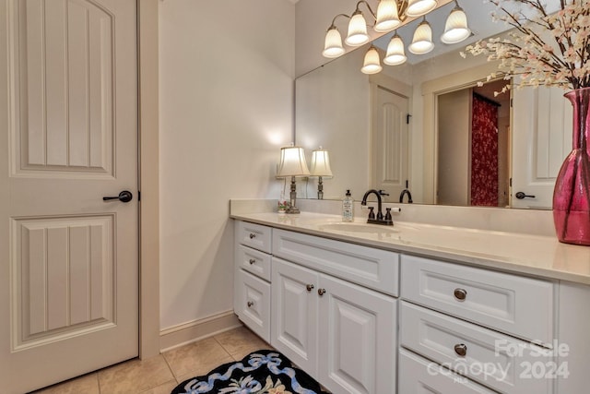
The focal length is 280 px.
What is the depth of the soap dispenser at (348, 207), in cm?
168.0
